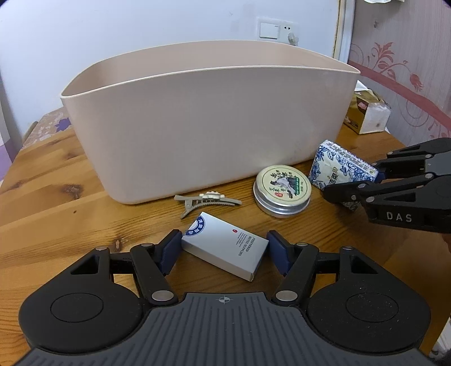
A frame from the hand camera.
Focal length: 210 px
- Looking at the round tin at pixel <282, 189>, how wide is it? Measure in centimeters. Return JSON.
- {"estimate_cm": 5.4}
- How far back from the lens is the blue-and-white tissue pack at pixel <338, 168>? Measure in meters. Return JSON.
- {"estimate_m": 0.179}
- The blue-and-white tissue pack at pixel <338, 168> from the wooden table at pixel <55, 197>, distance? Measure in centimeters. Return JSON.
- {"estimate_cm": 31.8}
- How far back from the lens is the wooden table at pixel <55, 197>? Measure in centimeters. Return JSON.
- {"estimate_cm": 19.8}
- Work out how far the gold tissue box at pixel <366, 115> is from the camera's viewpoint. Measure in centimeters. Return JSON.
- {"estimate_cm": 27.9}
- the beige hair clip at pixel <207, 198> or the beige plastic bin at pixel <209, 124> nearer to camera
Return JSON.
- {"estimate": "beige plastic bin"}
